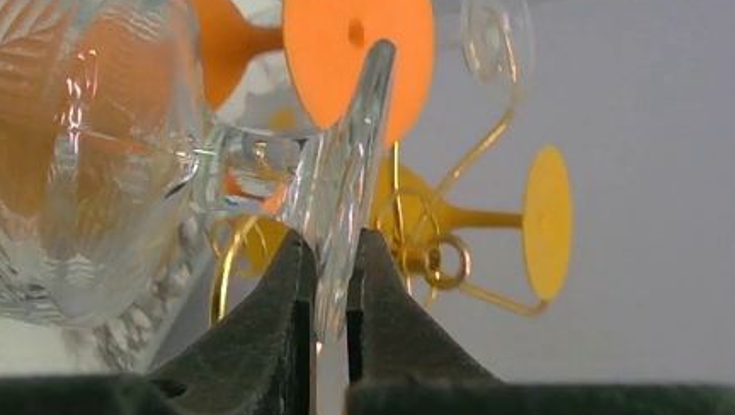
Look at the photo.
(1) From where this photo was taken, how far away is the spot at 453,315? (in m) A rough figure will do. Reply in plain English.
Solution: The camera is separated from the spot at 453,315 by 0.55 m.
(2) From where this photo was taken, how far away is the spot at 329,152? (in m) A rough figure will do. Reply in plain English.
Solution: The camera is separated from the spot at 329,152 by 0.14 m.
(3) From where this photo was taken, how far away is the spot at 274,159? (in m) A rough figure will do. Reply in plain English.
Solution: The camera is separated from the spot at 274,159 by 0.14 m.
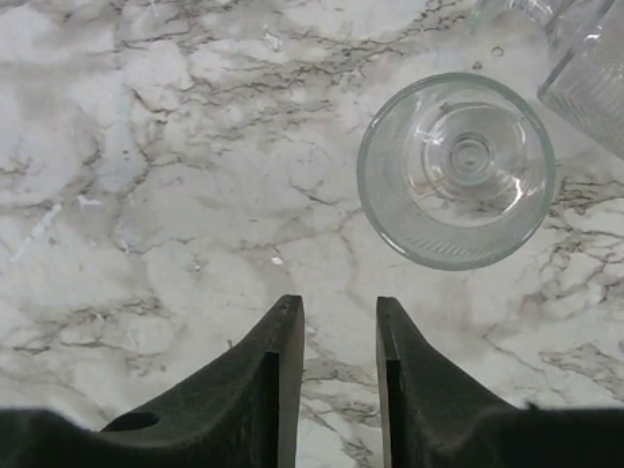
(4) From where this photo was taken, how far away is the spot at 314,89? (in m) A rough figure will do. Reply in plain English.
Solution: The camera is separated from the spot at 314,89 by 0.32 m.
(5) From where this photo was taken, how far away is the spot at 419,300? (in m) A rough figure will do. Reply in plain English.
Solution: The camera is separated from the spot at 419,300 by 0.33 m.
(6) From where this photo was taken, how far away is the spot at 387,31? (in m) A rough figure will do. Reply in plain English.
Solution: The camera is separated from the spot at 387,31 by 0.30 m.
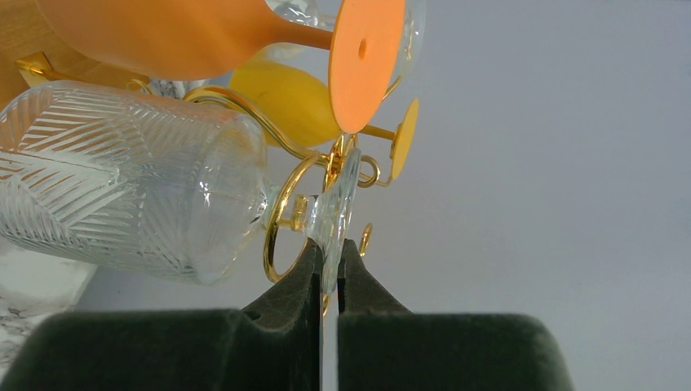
(7) From where this photo was taken, how far away is the spot at 378,72? (in m) A rough figure will do. Reply in plain English.
Solution: The camera is separated from the spot at 378,72 by 0.17 m.
(8) From where this photo was taken, how far away is the spot at 662,289? (in m) A rough figure will do. Reply in plain English.
Solution: The camera is separated from the spot at 662,289 by 0.35 m.
(9) From where this photo was taken, how far away is the spot at 155,105? (in m) A rough figure will do. Reply in plain English.
Solution: The camera is separated from the spot at 155,105 by 0.13 m.
